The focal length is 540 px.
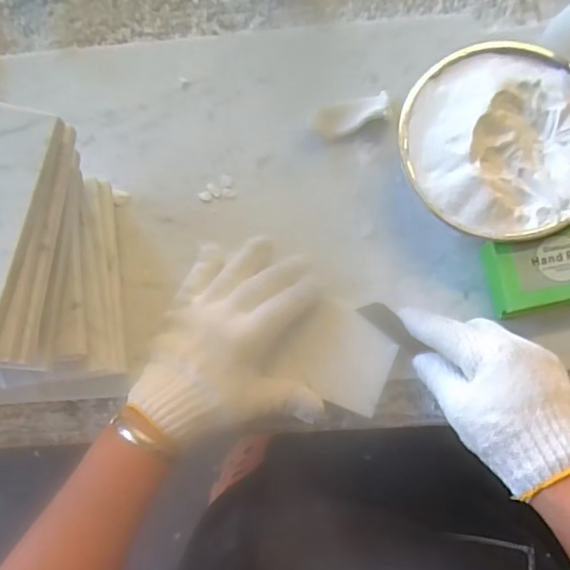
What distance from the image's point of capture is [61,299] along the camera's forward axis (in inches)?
13.96

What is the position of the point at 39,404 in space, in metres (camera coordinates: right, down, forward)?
(-0.202, 0.100, 0.424)

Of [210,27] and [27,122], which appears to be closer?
[27,122]

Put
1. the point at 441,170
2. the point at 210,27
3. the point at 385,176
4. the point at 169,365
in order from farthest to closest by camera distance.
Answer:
the point at 210,27 > the point at 385,176 > the point at 441,170 > the point at 169,365

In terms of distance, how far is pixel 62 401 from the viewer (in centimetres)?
42.3

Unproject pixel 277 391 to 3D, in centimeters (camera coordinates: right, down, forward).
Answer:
(-0.6, 8.0, 38.4)

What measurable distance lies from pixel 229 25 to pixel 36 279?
30.1cm

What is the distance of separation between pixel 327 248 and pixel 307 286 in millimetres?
38

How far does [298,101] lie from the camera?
471 mm

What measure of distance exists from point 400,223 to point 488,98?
10.3cm

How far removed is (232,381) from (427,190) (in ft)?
0.649

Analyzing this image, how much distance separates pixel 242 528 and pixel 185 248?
0.256 metres

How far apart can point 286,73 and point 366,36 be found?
0.241 feet

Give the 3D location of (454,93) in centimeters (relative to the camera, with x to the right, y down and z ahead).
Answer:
(12.2, -13.4, 42.1)

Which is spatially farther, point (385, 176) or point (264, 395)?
point (385, 176)

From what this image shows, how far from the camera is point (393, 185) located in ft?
1.472

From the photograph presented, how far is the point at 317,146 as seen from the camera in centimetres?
45.9

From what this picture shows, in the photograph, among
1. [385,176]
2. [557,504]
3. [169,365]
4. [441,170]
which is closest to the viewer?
[557,504]

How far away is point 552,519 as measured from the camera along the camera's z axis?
0.308 metres

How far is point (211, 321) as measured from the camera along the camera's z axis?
37.4cm

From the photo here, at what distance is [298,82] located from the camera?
477 millimetres

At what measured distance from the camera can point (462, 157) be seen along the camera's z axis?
1.315 feet

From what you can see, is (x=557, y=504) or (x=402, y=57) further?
(x=402, y=57)
